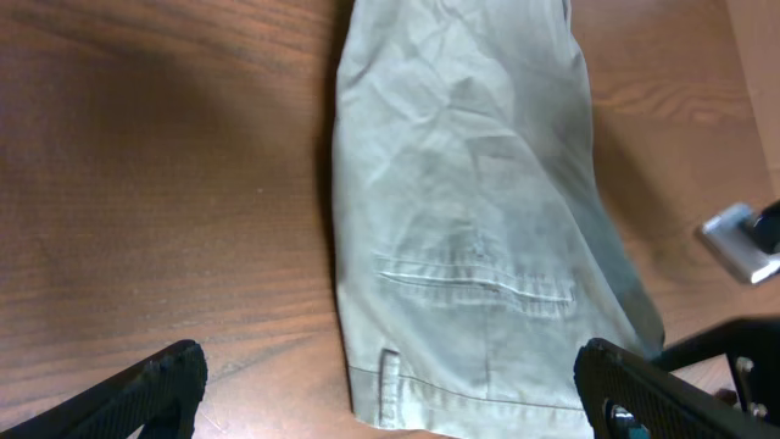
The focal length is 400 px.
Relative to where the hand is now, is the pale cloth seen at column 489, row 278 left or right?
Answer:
Right
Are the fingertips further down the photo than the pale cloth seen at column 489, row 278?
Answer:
Yes
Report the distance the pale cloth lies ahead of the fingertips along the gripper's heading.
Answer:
~7.8 inches
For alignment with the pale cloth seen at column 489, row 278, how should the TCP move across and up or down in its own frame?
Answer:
Right 3.1 inches, down 4.4 inches
